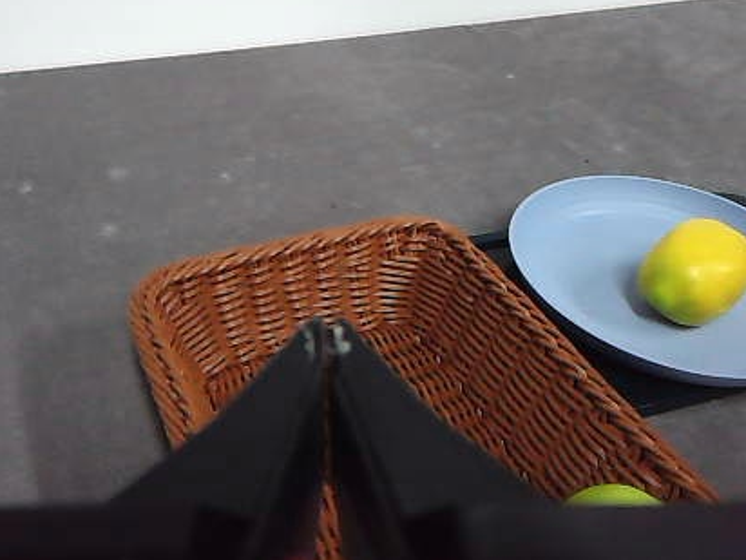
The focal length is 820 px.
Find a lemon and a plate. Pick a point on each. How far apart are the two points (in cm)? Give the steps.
Lemon: pixel (694, 270), depth ~ 47.3 cm
Plate: pixel (585, 254), depth ~ 55.4 cm
Gap across the image ~ 3.6 cm
Depth gap = 55.4 - 47.3 = 8.1 cm
Total distance = sqrt(gap across the image**2 + depth gap**2) = sqrt(3.6**2 + 8.1**2) = 8.9 cm
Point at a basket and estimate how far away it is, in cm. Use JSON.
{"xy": [422, 308], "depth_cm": 47.7}
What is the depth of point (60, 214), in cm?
57.1
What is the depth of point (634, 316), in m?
0.51
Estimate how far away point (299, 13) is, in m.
0.83
